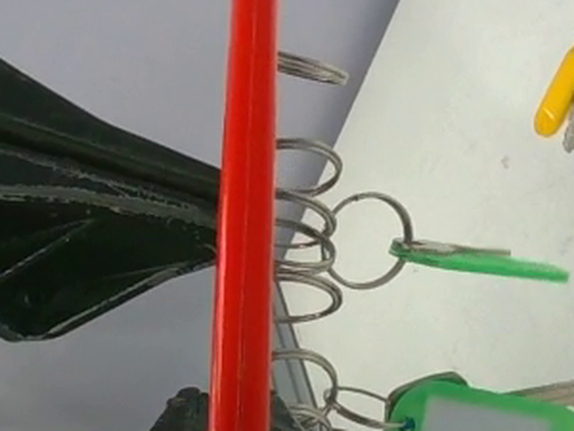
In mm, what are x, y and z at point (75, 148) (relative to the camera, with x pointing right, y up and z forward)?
(-50, 16, 197)

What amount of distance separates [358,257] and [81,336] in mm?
317

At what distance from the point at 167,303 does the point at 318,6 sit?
30.8cm

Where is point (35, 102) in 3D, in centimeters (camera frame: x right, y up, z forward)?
(-6.1, 2.7, 20.2)

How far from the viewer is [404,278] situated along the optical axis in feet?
1.791

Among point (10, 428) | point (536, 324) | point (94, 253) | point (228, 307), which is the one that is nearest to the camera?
point (228, 307)

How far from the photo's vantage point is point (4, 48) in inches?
25.07

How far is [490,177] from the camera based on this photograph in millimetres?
484

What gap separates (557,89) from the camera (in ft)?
1.436

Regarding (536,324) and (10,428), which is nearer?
(536,324)

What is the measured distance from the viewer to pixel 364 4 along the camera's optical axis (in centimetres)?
67.6

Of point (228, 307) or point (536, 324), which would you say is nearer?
point (228, 307)

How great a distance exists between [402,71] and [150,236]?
0.457 m

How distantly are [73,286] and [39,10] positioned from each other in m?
0.467

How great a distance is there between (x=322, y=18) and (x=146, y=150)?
50.0cm

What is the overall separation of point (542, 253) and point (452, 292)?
3.04 inches

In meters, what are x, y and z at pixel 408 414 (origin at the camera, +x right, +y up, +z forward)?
(0.026, -0.043, 0.178)

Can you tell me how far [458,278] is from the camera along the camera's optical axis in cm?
48.8

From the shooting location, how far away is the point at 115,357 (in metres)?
0.812

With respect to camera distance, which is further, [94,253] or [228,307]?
[94,253]

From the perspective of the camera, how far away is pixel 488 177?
486mm

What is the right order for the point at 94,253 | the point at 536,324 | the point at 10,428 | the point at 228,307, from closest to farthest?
the point at 228,307 → the point at 94,253 → the point at 536,324 → the point at 10,428

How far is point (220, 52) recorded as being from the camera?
672 mm
